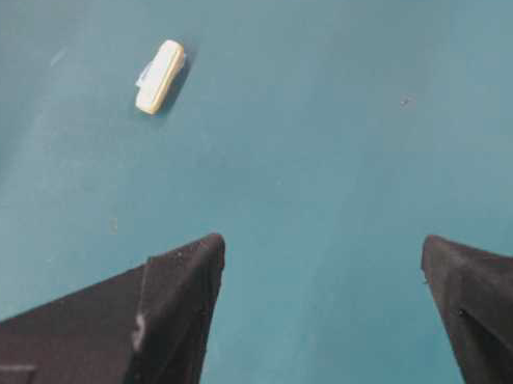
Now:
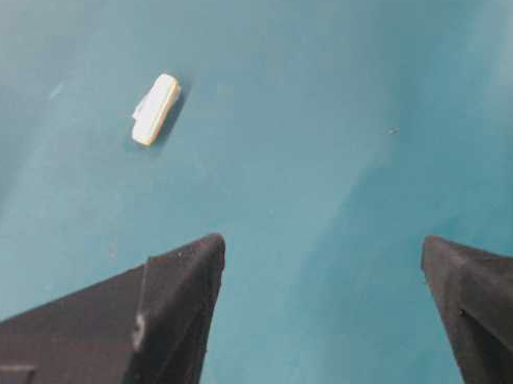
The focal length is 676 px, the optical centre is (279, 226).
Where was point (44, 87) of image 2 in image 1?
[45, 53]
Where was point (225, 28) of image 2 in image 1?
out of view
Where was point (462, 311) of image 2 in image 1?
on the gripper
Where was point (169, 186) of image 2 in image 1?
[174, 158]
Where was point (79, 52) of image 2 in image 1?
[81, 16]
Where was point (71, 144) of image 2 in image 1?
[72, 113]
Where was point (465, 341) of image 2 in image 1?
on the gripper
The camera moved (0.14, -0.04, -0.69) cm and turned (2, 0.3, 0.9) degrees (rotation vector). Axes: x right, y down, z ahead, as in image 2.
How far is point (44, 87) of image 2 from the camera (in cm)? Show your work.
Match in image 1: (45, 53)
Lens distortion: small
Corrected for the turn = (45, 53) rotated by (-2, -0.3, -0.9) degrees = (40, 81)
Disparity in y = 81 - 87 = -6 px, too small to triangulate
Depth ≈ 21.2 cm
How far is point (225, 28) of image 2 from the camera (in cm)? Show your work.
Match in image 1: out of view, so can't triangulate
Depth ≈ 22.4 cm
